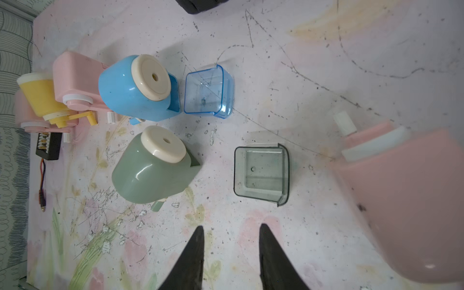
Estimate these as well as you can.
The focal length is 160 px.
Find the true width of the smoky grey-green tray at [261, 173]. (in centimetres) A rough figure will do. about 7 centimetres
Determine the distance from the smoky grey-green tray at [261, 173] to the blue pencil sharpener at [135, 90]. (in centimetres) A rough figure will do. about 16 centimetres
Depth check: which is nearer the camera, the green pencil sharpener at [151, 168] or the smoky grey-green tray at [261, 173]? the green pencil sharpener
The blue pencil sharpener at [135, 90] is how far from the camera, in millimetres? about 177 millimetres
